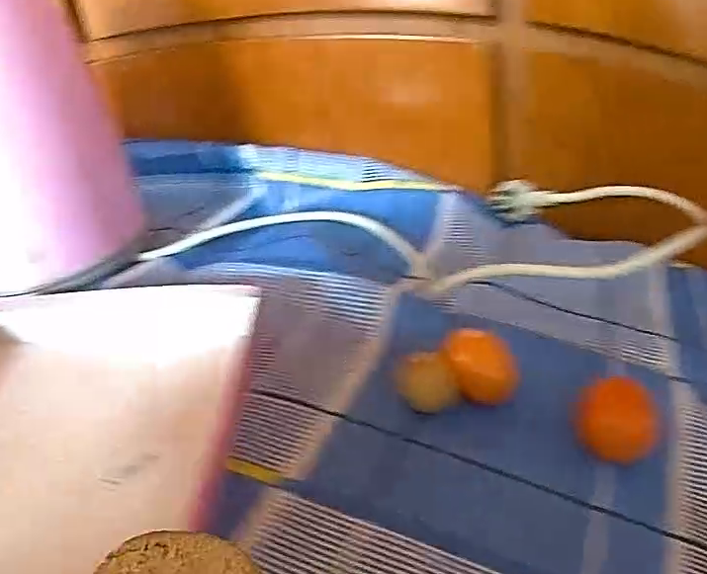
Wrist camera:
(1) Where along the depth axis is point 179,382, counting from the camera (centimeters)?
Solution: Around 28.8 centimeters.
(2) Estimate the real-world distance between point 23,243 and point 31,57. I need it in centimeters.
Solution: Estimated: 12.6 centimeters.
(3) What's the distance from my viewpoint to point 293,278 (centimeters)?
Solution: Around 36.9 centimeters.
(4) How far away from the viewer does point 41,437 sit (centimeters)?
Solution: It's about 25.5 centimeters away.
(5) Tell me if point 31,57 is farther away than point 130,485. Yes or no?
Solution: yes
